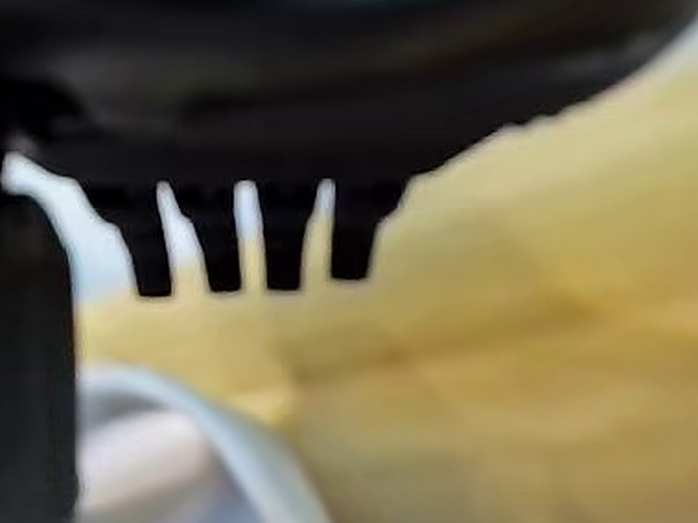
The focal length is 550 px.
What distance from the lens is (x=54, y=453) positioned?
0.074 m

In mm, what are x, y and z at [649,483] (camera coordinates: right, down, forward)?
(81, 61, 161)

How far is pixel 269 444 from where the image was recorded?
17.3 centimetres

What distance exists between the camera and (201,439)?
0.192 meters

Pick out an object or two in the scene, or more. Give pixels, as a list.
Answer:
- yellow wooden shelf board [577, 376]

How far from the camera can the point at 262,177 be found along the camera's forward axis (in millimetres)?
75

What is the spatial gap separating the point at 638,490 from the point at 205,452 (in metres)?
0.133

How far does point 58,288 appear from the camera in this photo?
0.070m

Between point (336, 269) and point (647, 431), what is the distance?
0.374ft

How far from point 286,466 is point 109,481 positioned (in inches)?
2.67

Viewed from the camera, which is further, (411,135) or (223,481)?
(223,481)

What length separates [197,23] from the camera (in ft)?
0.156

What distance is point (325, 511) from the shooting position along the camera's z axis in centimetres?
17.5

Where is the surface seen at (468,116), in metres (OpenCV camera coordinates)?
(0.013, -0.016, 0.065)

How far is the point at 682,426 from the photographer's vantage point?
16.8 cm

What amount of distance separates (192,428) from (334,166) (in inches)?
5.86

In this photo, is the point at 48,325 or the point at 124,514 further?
the point at 124,514

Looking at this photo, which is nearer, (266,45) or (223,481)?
(266,45)
